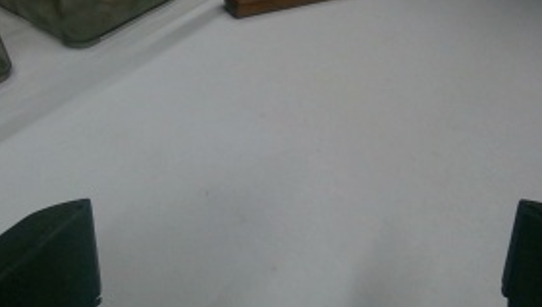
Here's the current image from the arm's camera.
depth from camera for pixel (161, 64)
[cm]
21.1 cm
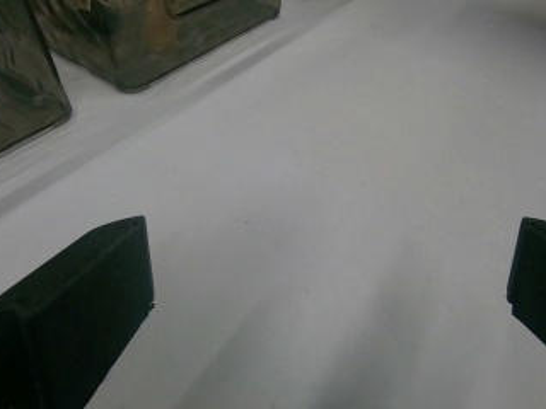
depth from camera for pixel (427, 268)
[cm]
15.3 cm
